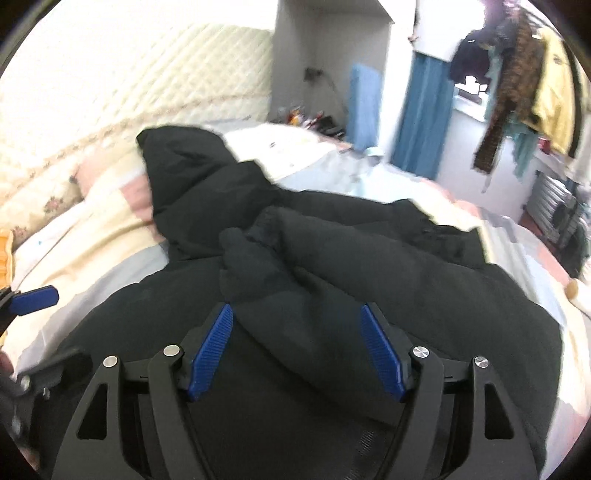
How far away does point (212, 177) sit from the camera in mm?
301

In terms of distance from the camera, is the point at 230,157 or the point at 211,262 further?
the point at 230,157

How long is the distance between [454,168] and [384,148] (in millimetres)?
762

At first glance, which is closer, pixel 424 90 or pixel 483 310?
pixel 483 310

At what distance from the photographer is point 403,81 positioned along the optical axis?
1115mm

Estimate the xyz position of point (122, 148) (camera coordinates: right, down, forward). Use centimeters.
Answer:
(-44.6, -25.7, 42.7)

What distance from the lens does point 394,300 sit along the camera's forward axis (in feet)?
0.56

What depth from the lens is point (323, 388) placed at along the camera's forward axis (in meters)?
0.15

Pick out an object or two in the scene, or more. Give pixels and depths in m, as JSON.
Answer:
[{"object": "hood", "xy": [174, 159], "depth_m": 0.309}]

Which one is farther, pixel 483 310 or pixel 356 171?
pixel 356 171

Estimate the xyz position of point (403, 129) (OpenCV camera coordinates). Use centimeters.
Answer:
(90.8, -96.0, 151.9)

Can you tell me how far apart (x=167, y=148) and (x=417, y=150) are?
1862 millimetres

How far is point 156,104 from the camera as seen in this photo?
1.686 feet

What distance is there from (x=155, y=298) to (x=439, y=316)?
27.1 cm

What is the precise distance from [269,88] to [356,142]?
0.47 m

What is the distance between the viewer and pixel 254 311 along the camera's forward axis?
0.19 meters

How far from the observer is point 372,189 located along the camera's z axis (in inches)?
19.36

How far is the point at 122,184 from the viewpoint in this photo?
0.34 meters
